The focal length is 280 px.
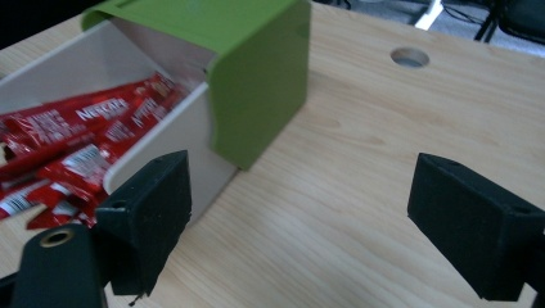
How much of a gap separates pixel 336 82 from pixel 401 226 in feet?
0.639

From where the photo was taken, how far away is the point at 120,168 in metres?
0.142

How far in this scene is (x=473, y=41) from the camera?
39.5 cm

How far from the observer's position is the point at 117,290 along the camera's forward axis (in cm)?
6.6

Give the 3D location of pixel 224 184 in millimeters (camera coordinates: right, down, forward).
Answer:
(-44, 28, 257)

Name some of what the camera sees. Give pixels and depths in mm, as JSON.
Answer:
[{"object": "box", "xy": [180, 128], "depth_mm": 170}, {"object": "packets", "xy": [70, 143], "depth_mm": 190}]

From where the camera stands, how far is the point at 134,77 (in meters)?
0.272

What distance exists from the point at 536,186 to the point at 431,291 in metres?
0.148

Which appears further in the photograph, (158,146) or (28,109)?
(28,109)

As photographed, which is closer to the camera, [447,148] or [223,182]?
[223,182]

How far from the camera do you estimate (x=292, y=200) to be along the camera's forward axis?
0.822 feet

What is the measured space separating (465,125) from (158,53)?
326 mm

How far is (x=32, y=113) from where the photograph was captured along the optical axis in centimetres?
18.7

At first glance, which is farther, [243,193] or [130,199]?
[243,193]

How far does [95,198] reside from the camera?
0.494 feet

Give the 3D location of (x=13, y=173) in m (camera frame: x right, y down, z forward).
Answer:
(-0.154, 0.012, 0.166)

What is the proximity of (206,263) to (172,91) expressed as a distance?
143 mm

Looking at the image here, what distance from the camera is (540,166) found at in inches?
10.32
